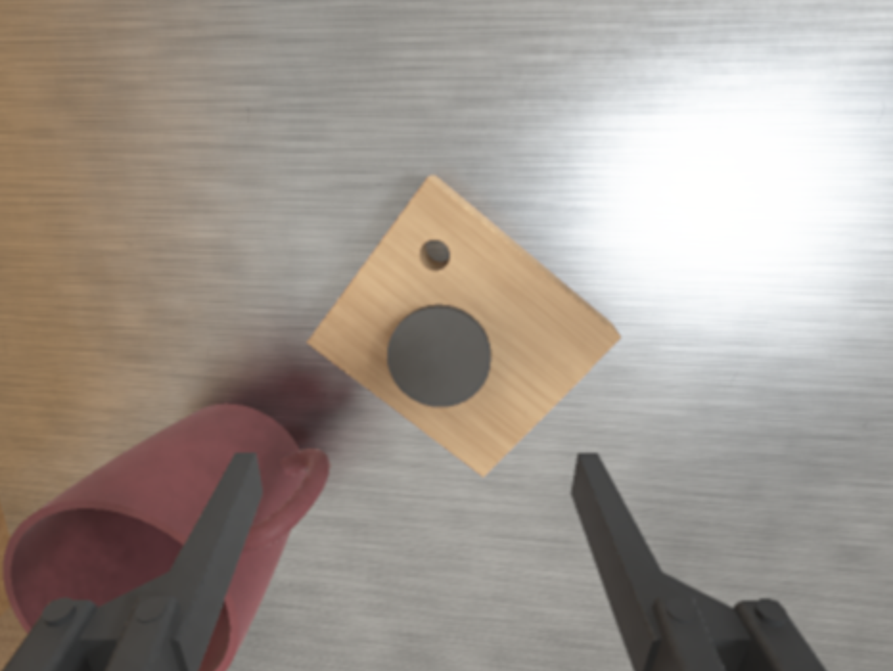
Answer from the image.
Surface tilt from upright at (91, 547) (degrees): 4
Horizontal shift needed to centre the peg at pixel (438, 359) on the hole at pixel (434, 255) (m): 0.04
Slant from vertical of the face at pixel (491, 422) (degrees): 90
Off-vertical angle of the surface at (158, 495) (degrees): 1
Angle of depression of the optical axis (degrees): 73
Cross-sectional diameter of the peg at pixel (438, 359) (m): 0.05
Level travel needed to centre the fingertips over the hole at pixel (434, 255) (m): 0.04
